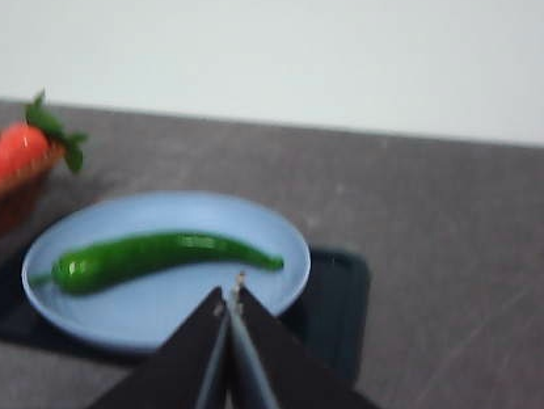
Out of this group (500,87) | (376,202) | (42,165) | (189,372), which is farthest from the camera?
(500,87)

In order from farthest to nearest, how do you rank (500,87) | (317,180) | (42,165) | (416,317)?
(500,87), (317,180), (42,165), (416,317)

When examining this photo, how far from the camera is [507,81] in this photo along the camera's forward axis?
71.4 cm

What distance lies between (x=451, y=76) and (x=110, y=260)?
495 mm

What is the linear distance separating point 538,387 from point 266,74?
1.688 feet

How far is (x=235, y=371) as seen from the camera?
11.8 cm

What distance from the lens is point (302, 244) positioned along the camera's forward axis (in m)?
0.43

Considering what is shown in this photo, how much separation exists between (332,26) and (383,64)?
0.08 meters

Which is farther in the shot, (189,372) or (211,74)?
(211,74)

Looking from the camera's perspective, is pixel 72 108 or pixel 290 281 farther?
pixel 72 108

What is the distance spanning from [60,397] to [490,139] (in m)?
0.60

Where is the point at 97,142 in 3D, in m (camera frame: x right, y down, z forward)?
(-0.213, -0.076, 0.708)

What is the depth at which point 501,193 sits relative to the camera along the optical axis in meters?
0.61

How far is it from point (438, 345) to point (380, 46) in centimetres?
43.6

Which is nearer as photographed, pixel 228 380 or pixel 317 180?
pixel 228 380

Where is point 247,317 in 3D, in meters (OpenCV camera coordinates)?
(-0.005, 0.021, 0.112)

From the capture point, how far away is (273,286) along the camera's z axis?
425 millimetres

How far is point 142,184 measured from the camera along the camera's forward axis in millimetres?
602

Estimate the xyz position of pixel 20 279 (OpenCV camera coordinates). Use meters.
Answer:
(-0.186, 0.056, 0.428)

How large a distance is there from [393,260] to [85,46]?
536 millimetres

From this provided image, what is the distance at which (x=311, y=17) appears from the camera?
0.72 meters

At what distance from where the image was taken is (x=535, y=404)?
1.141 feet

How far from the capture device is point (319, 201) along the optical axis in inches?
22.80
